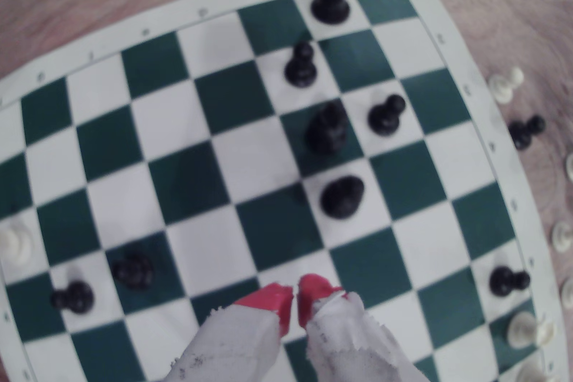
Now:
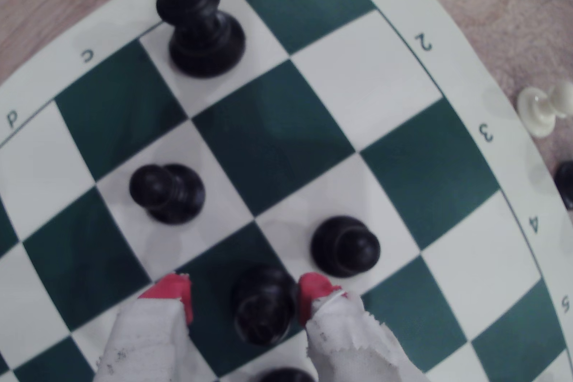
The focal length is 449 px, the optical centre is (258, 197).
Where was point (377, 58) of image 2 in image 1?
[415, 41]
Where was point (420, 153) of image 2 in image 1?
[430, 90]
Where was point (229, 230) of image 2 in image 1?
[325, 98]
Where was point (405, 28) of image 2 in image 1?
[432, 31]
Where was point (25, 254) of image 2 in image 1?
[191, 87]
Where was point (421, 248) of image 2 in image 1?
[425, 135]
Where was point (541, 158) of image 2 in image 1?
[500, 115]
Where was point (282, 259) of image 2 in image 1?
[350, 119]
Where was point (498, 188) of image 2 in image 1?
[471, 120]
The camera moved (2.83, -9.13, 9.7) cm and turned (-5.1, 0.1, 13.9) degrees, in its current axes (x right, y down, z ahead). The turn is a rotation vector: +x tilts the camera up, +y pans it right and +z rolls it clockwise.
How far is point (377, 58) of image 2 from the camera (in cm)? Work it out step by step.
In image 1: (415, 41)
Lens distortion: too large to triangulate
Depth ≈ 13.4 cm
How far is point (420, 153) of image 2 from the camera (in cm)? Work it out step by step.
In image 1: (430, 90)
Lens distortion: too large to triangulate
Depth ≈ 13.1 cm
